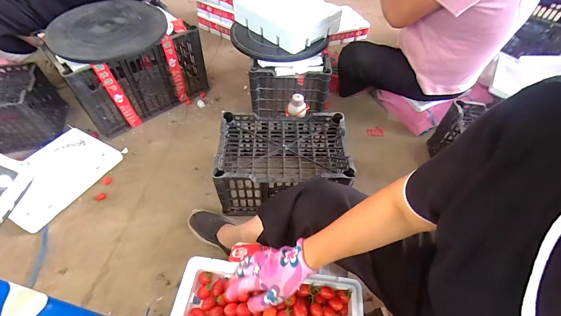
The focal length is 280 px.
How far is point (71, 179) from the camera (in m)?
0.939
